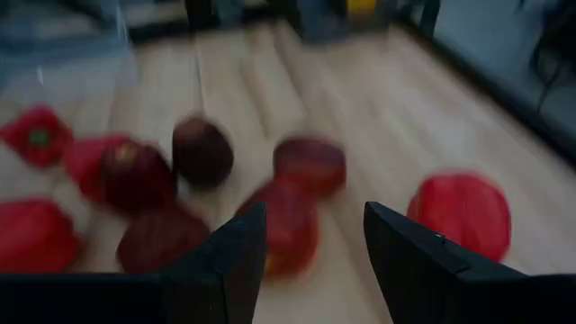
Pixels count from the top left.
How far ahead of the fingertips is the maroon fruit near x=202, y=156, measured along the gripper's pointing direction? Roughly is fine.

Roughly 18 cm ahead of the tips.

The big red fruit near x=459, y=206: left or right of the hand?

Right, I think.

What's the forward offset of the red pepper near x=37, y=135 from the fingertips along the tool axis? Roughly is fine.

It's 24 cm.

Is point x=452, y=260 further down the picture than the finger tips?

Yes.

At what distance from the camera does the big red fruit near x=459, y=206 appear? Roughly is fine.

The camera is 23 cm from the big red fruit near x=459, y=206.

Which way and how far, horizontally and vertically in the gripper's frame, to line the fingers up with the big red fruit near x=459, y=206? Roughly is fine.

In the gripper's frame, pointing the fingers straight at the big red fruit near x=459, y=206 calls for a shift of 12 cm right and 5 cm down.

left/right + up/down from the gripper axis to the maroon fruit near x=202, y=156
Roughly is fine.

In the gripper's own frame, pointing the fingers straight at the maroon fruit near x=202, y=156 calls for a shift of 10 cm left and 4 cm down.

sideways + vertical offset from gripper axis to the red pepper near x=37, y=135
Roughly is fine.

To center the red pepper near x=37, y=135 on the tool axis, the gripper moves 31 cm left and 3 cm down.

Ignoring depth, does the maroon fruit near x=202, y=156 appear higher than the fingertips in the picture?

Yes.

